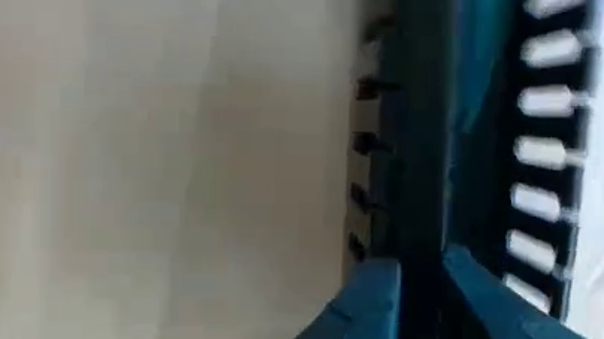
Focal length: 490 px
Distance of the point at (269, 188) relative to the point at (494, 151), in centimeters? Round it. Measured in 3D, the distance from the point at (494, 151) to the point at (269, 188) is 7 cm.
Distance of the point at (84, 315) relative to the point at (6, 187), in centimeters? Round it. Measured in 3D, the distance from the point at (6, 187) to the point at (84, 315) is 4 cm.
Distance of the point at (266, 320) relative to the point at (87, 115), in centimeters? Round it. Measured in 3D, the distance from the point at (87, 115) to the point at (266, 320) is 8 cm.
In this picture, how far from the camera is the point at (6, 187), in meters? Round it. In this image, the depth of the point at (6, 187) is roughly 0.15 m.
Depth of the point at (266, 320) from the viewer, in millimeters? The range from the camera to the point at (266, 320) is 155 mm.
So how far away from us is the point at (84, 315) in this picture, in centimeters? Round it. From the lens, the point at (84, 315) is about 15 cm away.
